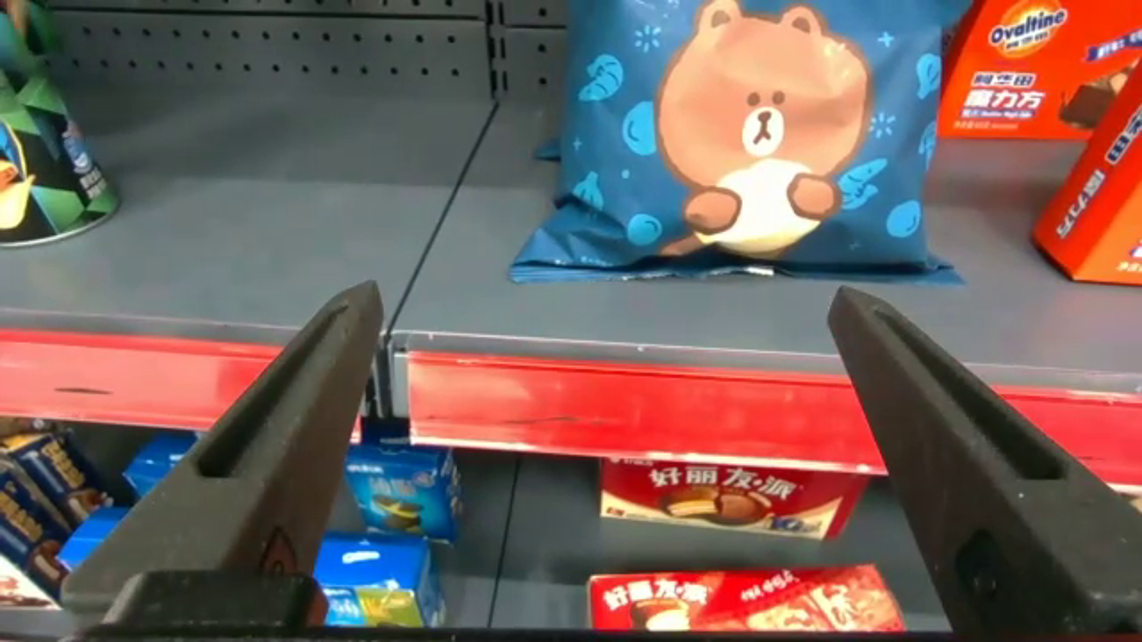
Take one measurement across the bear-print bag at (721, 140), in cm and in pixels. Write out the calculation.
True size ≈ 16.6 cm
Edges: (561, 140), (935, 140)
Size in the image = 935 - 561 = 374 px
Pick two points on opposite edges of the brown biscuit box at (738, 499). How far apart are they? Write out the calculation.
True size ≈ 26.7 cm
Edges: (602, 490), (853, 507)
Size in the image = √((853 - 602)² + (507 - 490)²) = 252 px
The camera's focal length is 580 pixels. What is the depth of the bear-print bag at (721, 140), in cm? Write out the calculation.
Depth = focal length × true size / size in the image = 580 × 16.6 / 374 = 25.7 cm
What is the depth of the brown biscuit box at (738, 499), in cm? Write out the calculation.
Depth = focal length × true size / size in the image = 580 × 26.7 / 252 = 61.5 cm
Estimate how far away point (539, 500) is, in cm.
67.9
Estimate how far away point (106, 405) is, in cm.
26.7
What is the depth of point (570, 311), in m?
0.267
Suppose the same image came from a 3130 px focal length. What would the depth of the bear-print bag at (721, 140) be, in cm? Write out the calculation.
Depth = focal length × true size / size in the image = 3130 × 16.6 / 374 = 138.9 cm
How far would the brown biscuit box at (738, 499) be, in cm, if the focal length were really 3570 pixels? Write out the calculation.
Depth = focal length × true size / size in the image = 3570 × 26.7 / 252 = 378.2 cm
